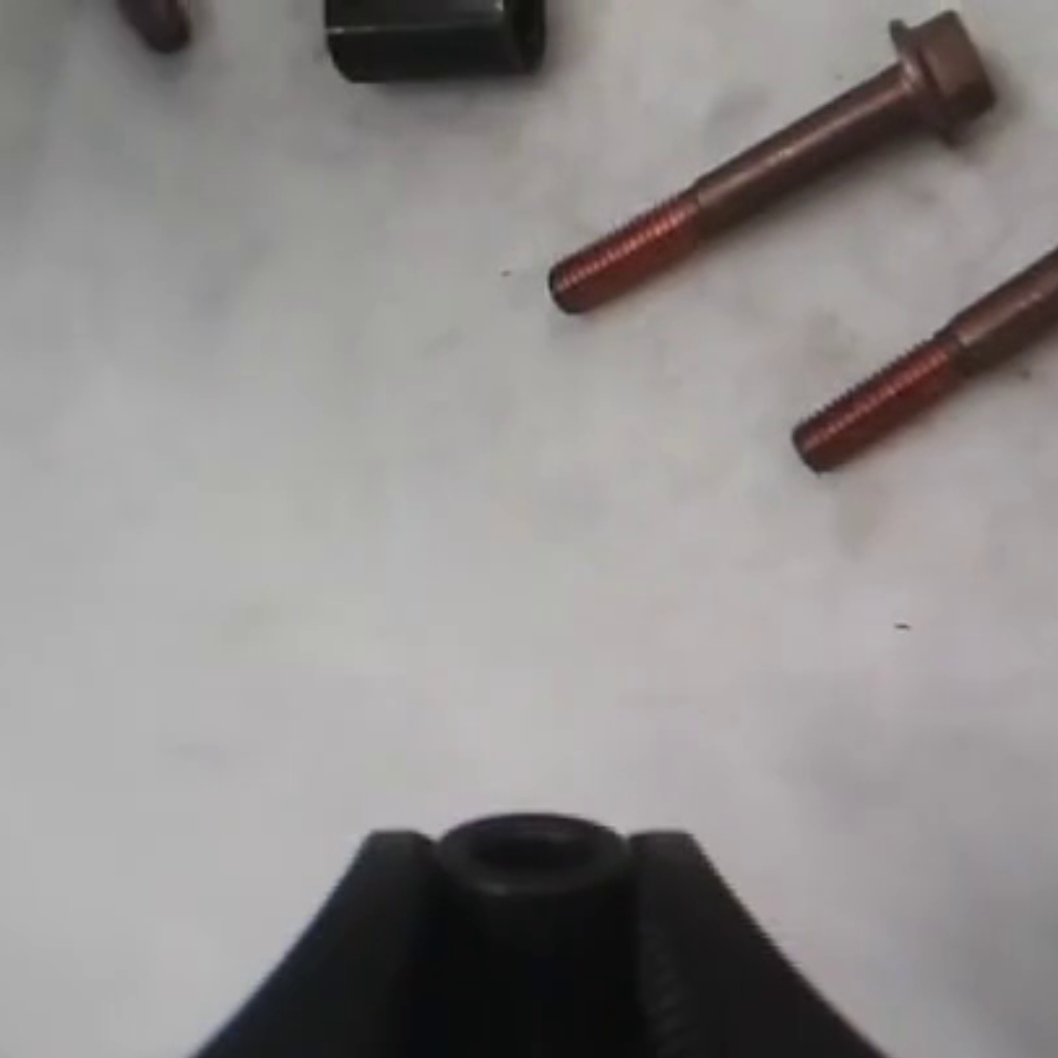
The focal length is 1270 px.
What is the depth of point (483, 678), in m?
0.239
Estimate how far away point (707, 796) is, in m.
0.226
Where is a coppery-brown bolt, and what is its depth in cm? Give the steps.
Pixel: (934, 89)
Edges: (648, 279), (974, 45)
Size in pixels = √((974 - 648)² + (279 - 45)²) = 401 px
Actual size ≈ 6.1 cm
Depth = focal length × actual size / size in pixels = 1270 × 6.1 / 401 = 19.3 cm
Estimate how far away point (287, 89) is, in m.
0.239
